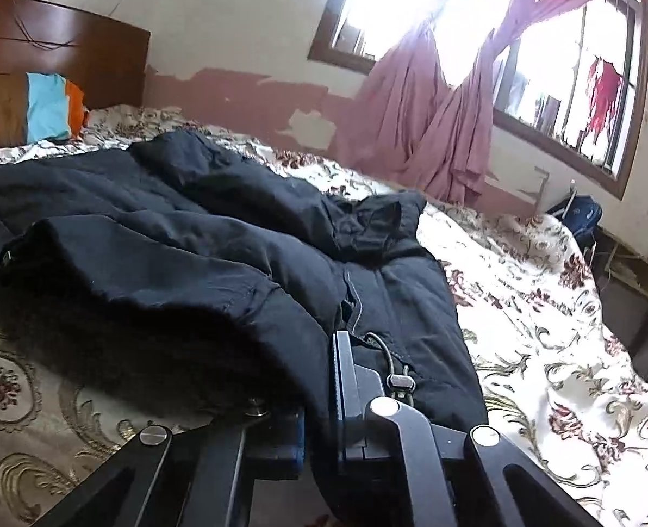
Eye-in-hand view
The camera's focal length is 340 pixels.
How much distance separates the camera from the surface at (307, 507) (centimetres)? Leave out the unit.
15.0
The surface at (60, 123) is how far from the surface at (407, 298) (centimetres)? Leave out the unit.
115.1
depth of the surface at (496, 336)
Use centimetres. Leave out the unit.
32.5
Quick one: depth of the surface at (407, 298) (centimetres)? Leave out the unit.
29.5
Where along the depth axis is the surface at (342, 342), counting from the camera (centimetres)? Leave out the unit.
11.2
